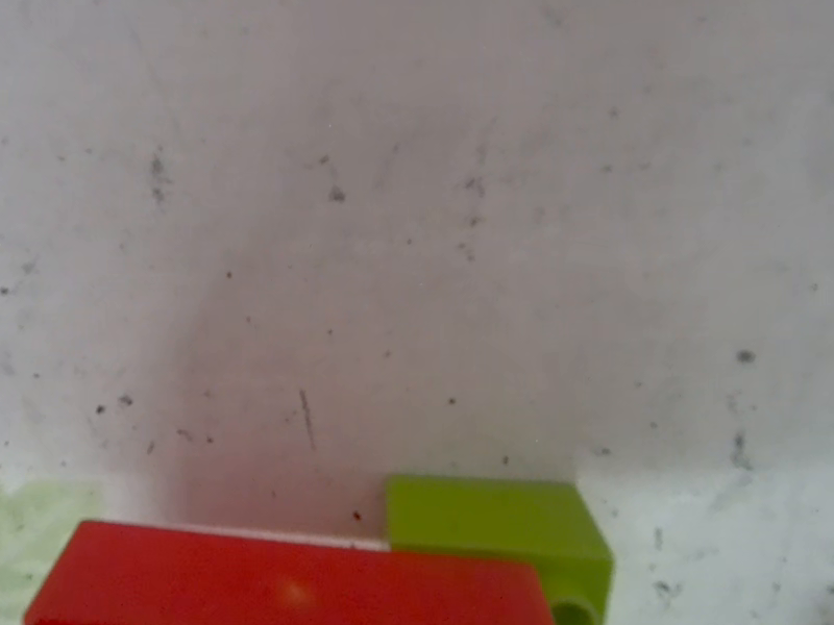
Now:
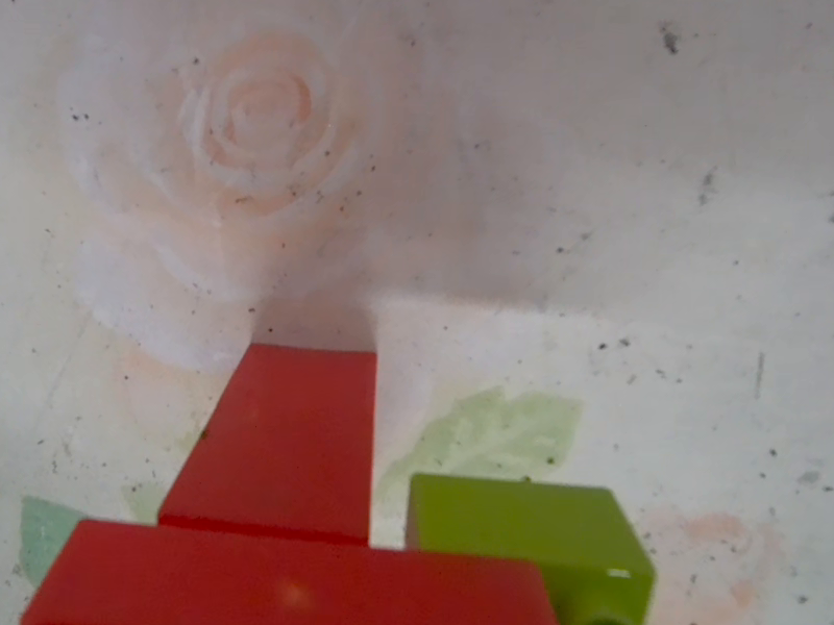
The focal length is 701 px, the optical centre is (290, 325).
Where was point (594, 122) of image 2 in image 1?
out of view
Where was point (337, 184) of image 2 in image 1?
out of view
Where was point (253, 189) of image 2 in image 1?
out of view
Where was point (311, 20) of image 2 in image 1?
out of view
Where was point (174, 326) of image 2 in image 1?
out of view
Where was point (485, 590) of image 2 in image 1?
on the gripper
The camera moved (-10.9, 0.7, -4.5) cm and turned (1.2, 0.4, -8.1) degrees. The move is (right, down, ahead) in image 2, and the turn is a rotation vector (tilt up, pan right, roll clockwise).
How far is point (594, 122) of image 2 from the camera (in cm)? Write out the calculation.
Same point in image 1: out of view, so can't triangulate
Estimated depth ≈ 15.3 cm
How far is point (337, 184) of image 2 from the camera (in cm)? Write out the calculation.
Same point in image 1: out of view, so can't triangulate
Estimated depth ≈ 16.4 cm
